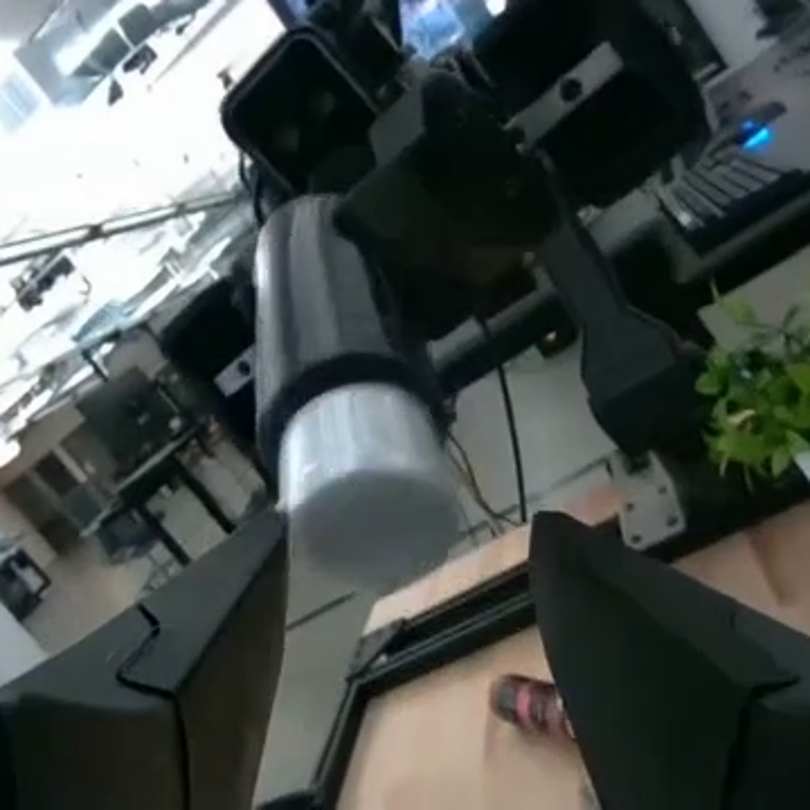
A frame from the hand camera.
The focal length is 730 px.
Q: Estimate the distance from the camera to the white cap at (352,462). No need to be exact.
A: Roughly 10 centimeters.
Q: How far to the side of the end effector does the white cap at (352,462) lie? No need to be exact.
A: 1 centimeter left.
